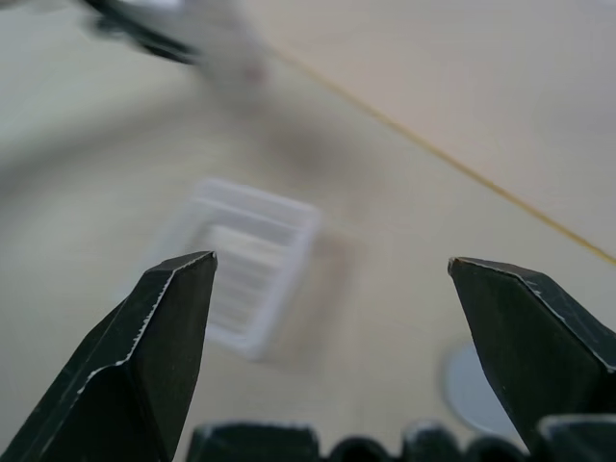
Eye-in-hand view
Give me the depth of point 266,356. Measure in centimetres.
The camera is 22.7 cm from point 266,356.
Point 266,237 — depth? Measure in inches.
The camera is 11.3 in from point 266,237.
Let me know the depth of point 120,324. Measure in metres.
Estimated at 0.063 m.
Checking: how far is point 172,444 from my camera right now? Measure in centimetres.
6.8 cm.
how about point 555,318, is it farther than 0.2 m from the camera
no
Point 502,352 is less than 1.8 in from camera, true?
no
